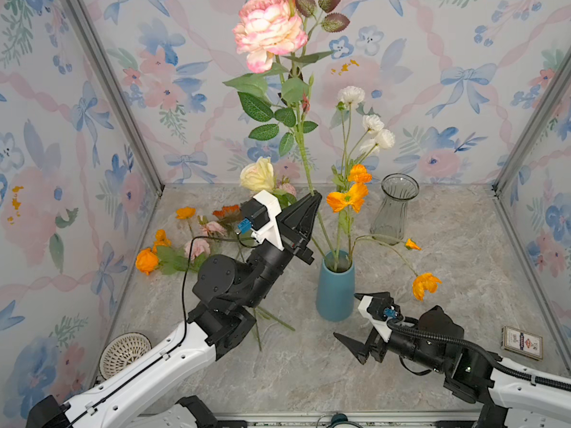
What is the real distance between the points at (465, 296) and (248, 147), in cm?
78.3
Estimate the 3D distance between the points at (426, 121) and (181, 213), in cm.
80.1
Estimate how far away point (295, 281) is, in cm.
100.5
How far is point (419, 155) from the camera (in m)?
1.181
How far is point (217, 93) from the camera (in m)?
1.008
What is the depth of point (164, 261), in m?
1.018
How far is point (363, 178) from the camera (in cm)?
62.5
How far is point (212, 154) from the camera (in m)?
1.176
